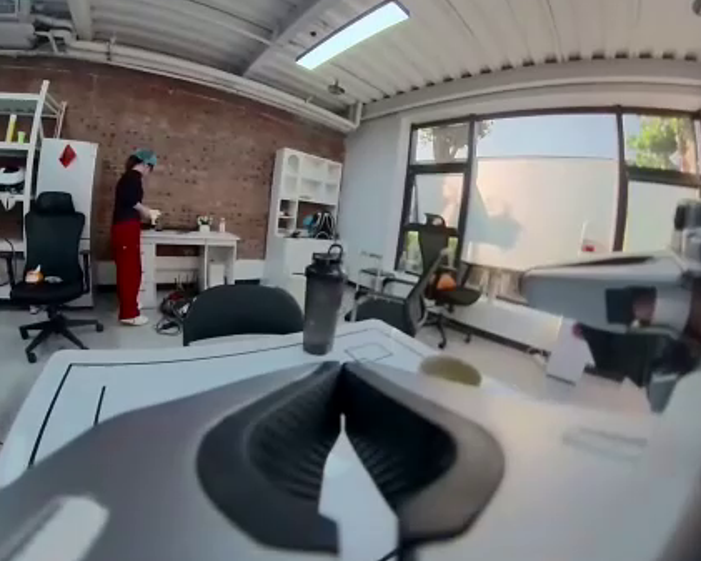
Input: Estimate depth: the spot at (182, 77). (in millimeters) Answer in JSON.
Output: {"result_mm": 1798}
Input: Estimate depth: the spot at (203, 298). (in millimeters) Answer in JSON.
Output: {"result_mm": 821}
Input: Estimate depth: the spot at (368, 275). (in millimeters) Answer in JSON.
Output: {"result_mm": 3307}
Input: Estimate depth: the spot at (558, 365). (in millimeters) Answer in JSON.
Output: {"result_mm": 1786}
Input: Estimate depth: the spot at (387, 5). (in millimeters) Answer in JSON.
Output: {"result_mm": 1021}
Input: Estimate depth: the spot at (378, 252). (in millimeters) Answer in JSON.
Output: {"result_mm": 3467}
